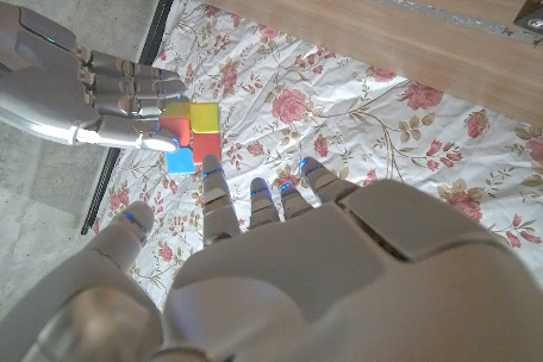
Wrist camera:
Operator: Let me know the depth of the cube seen at (204,111).
Robot: Approximately 234 mm.
Operator: teleop here, will the cube seen at (204,111) fit between the pads at 11 mm open?
Robot: No.
